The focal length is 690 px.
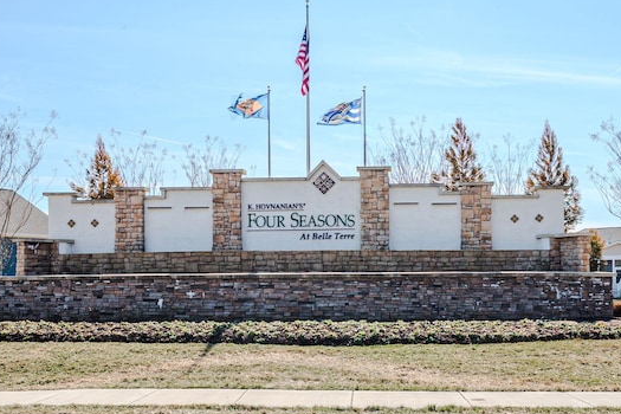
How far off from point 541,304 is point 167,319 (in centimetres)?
951

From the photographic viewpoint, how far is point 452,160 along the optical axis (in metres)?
36.4

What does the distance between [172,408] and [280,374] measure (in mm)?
2761

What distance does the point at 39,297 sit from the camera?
18.2 m

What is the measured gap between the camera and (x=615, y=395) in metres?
10.1

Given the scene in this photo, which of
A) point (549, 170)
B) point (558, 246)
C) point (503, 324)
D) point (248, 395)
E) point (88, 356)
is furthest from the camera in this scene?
point (549, 170)

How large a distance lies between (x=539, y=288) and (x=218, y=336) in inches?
325

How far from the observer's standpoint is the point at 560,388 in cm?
1056

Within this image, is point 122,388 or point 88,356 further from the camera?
point 88,356

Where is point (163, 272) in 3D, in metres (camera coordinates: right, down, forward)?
(-4.38, 1.96, 20.57)

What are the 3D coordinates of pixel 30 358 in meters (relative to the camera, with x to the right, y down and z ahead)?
(-5.50, 2.98, 13.46)

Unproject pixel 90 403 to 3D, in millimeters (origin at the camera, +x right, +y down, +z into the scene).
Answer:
(-3105, 2780, 9677)

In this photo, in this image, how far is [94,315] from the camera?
1789cm

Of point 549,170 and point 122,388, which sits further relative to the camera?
point 549,170

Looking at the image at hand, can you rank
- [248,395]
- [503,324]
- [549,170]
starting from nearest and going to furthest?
[248,395] < [503,324] < [549,170]

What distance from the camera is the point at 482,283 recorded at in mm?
17434

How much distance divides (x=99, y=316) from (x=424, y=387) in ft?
33.6

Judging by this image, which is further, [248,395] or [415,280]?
[415,280]

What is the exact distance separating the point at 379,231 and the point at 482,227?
3.05 m

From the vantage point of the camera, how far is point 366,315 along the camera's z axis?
684 inches

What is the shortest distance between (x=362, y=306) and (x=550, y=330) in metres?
4.52

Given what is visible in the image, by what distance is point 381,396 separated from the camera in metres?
9.95

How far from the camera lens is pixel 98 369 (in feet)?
40.7
